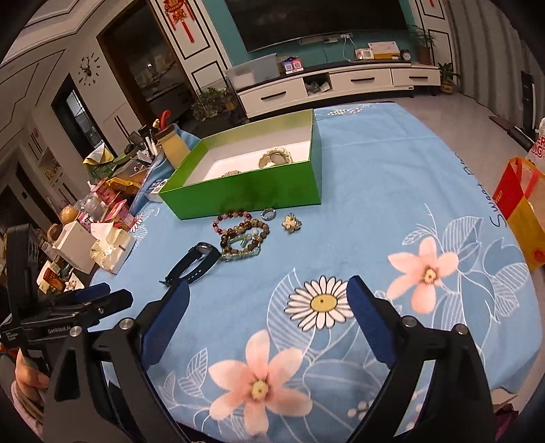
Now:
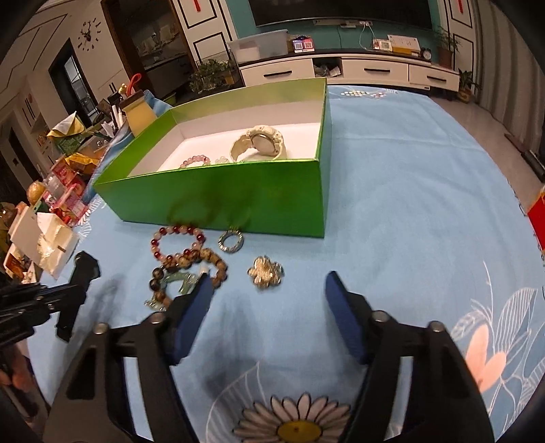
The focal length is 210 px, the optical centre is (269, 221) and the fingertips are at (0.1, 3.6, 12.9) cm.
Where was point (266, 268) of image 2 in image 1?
[292, 220]
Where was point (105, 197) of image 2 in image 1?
[169, 202]
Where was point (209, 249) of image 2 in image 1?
[256, 219]
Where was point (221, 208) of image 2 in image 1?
[258, 197]
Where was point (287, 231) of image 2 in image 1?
[299, 204]
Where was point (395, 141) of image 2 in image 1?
[366, 144]
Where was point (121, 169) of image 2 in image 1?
[179, 182]
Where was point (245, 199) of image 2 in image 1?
[272, 191]
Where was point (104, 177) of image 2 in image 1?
[167, 187]
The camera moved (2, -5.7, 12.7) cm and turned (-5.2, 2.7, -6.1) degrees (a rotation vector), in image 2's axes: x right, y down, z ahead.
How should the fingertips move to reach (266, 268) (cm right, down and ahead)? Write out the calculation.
Same point in image 1: (292, 220)
Lens distortion: small
Without the rotation = (292, 220) rotated by (5.2, -2.7, 6.1) degrees = (283, 203)
Shift in y = 203 − 268 = -65 px
Pixels from centre = 203 − 221 = -18 px
Depth = (focal length × move down − pixels from centre × move ahead) ÷ shift = (210 × (-5.7) − (-18) × 12.7) ÷ (-65) = (-1197 − (-228.6)) ÷ (-65) = -968.4 ÷ (-65) = 14.9 cm
Right of the camera = (x − centre x) × depth ÷ focal length = (266 − 269) × 14.9 ÷ 210 = -0.2 cm
Down from the camera = (y − centre y) × depth ÷ focal length = (268 − 221) × 14.9 ÷ 210 = 3.3 cm
From the fingertips = (right, down, depth) − fingertips = (-0.2, 3.3, 14.9) − (0.1, 3.6, 12.9) = (-0.3, -0.3, 2.0) cm
Between the fingers? no
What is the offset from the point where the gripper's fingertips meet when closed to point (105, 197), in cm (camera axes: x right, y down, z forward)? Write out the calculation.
Same point in image 1: (169, 202)
Lens distortion: too large to triangulate
Depth by eye ≈ 20.5 cm
Right of the camera ≈ -20.8 cm
Down from the camera ≈ -3.1 cm
From the fingertips = (right, down, depth) − fingertips = (-20.8, -3.1, 20.5) − (0.1, 3.6, 12.9) = (-20.9, -6.7, 7.6) cm
Between the fingers? no
